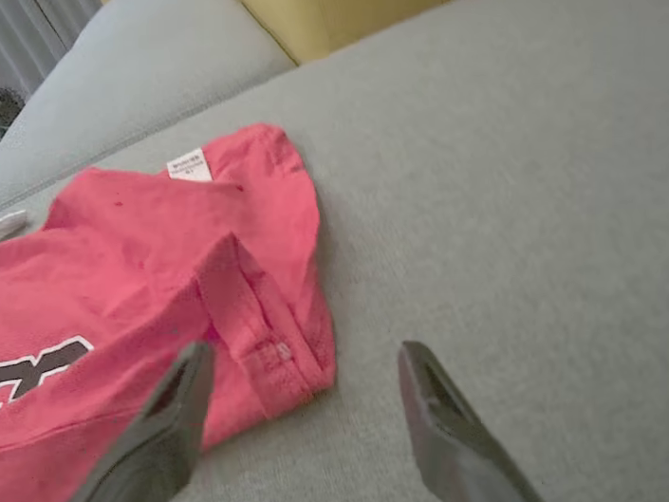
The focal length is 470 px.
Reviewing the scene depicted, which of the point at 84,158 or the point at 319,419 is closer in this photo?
the point at 319,419

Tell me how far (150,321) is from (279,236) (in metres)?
0.08

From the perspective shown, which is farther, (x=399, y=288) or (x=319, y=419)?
(x=399, y=288)

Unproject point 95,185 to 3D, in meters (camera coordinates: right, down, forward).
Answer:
(-0.140, -0.038, 0.271)

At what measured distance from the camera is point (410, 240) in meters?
0.22

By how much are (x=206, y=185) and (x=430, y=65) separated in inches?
7.45

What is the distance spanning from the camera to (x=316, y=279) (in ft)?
0.67

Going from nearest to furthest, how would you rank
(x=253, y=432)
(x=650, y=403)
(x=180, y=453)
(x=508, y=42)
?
(x=180, y=453) → (x=650, y=403) → (x=253, y=432) → (x=508, y=42)

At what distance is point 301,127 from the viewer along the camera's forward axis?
334mm

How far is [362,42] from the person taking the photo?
46.8 cm

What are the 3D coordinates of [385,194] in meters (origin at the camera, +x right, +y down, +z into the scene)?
(0.026, -0.028, 0.250)

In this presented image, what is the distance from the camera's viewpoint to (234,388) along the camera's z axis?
0.17 metres

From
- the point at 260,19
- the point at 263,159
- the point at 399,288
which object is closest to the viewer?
the point at 399,288

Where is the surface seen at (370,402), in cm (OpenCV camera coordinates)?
(1.4, 5.6, 16.9)

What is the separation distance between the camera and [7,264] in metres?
0.29

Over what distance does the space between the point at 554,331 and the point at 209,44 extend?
0.75 m

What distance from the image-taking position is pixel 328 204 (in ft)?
0.84

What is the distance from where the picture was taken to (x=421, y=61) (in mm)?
364

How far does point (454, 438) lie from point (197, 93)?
656mm

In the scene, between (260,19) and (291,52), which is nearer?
(291,52)

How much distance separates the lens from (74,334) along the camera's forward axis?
22.4 cm

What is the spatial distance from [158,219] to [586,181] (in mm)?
206

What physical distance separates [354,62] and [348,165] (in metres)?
0.17
